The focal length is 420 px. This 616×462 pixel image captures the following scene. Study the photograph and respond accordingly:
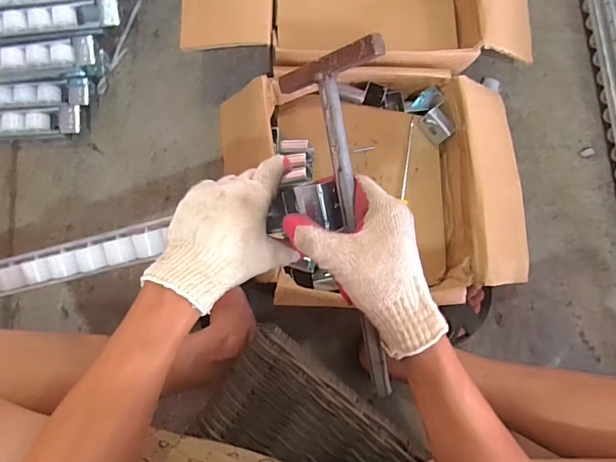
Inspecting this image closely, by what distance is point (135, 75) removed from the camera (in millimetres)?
708

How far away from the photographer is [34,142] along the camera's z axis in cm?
67.2

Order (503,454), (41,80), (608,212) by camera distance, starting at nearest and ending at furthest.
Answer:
(503,454), (41,80), (608,212)

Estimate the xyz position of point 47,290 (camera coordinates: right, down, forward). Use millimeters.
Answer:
(-414, 92, 662)

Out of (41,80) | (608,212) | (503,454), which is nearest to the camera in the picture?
(503,454)

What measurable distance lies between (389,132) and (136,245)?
1.405 ft

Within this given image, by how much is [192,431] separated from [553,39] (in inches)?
35.03

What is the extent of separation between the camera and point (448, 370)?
322mm

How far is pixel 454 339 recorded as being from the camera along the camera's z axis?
68.2cm

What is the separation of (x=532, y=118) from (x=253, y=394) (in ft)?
2.20

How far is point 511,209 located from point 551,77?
0.33 metres

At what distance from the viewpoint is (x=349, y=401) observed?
49.4cm

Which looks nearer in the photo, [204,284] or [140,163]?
[204,284]

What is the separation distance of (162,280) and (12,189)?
0.50m

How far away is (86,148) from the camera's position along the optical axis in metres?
0.68

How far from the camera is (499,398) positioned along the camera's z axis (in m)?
0.51

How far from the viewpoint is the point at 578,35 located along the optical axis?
806 mm

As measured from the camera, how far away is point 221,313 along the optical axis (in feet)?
1.92

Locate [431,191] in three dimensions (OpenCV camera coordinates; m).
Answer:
(0.193, -0.064, 0.672)

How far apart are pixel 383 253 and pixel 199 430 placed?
0.31m

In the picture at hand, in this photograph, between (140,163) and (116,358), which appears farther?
(140,163)

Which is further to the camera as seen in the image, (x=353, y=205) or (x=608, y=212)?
(x=608, y=212)

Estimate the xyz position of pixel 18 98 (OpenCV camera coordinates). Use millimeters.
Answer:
(-465, -214, 642)
